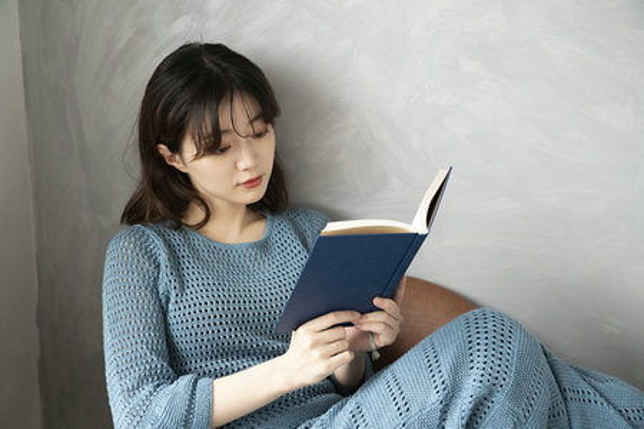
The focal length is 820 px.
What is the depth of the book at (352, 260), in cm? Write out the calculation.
Edge pixels: (275, 332), (451, 167)
Physical size ≈ 30.3 cm
Size in the image = sqrt((451 - 275)^2 + (332 - 167)^2) = 241 px
Depth = focal length * physical size / size in the image = 820 * 30.3 / 241 = 103.1 cm
